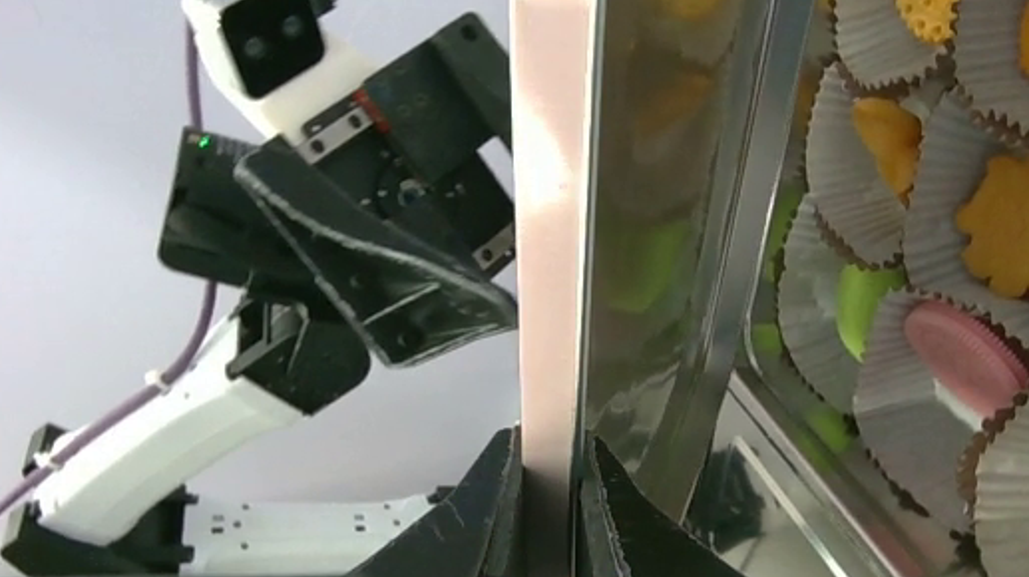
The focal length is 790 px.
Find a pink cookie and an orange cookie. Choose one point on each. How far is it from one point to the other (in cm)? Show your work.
Pink cookie: at (970, 361), depth: about 22.6 cm
Orange cookie: at (1024, 215), depth: about 21.2 cm
Difference in the image plane: about 4.1 cm
Depth difference = 22.6 - 21.2 = 1.4 cm
Straight-line distance = sqrt(difference in the image plane^2 + depth difference^2) = sqrt(4.1^2 + 1.4^2) = 4.3 cm
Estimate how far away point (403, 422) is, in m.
0.942
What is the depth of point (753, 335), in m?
0.325
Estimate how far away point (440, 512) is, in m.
0.101
